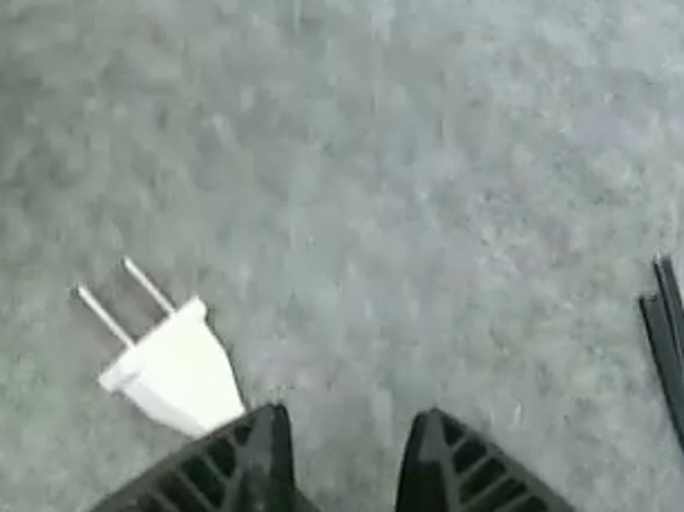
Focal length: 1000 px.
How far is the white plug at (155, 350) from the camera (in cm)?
19.0
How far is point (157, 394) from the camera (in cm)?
19.7
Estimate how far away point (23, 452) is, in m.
0.189
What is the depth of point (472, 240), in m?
0.255
